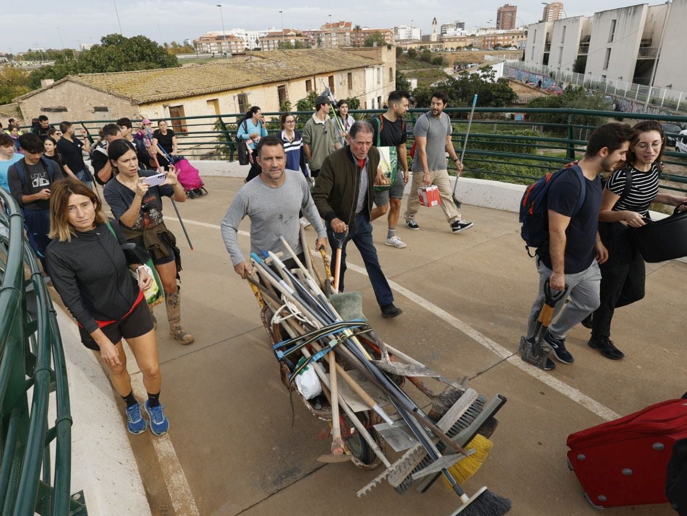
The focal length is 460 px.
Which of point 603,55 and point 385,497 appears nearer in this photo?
point 385,497

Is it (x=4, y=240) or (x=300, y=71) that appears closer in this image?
(x=4, y=240)

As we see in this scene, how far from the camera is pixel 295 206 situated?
11.8 ft

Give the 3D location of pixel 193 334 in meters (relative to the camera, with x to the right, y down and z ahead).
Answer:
(-1.48, 0.76, 4.64)

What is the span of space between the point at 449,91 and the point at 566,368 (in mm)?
42061

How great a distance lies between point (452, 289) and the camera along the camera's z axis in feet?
16.4

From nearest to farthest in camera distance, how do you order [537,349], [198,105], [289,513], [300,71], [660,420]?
1. [660,420]
2. [289,513]
3. [537,349]
4. [198,105]
5. [300,71]

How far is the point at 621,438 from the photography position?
2.31m

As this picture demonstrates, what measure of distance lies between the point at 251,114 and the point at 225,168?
13.4 feet

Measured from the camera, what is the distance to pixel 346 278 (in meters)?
5.59

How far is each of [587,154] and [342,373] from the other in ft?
6.92

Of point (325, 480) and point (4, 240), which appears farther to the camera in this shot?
point (4, 240)

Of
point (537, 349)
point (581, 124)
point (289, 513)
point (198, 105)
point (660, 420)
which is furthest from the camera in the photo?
point (198, 105)

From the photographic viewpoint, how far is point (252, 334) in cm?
456

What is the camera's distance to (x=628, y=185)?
11.2ft

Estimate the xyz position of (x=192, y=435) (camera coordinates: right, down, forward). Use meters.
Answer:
(-1.08, 1.27, 3.38)

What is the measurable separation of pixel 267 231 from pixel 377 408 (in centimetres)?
170

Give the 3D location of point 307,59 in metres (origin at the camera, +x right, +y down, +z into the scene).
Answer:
(-3.10, -17.31, 40.29)

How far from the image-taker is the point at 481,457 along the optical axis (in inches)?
94.8

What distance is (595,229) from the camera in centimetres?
318

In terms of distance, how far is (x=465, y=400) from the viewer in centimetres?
250

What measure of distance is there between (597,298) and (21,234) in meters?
3.74

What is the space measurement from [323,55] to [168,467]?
4520cm
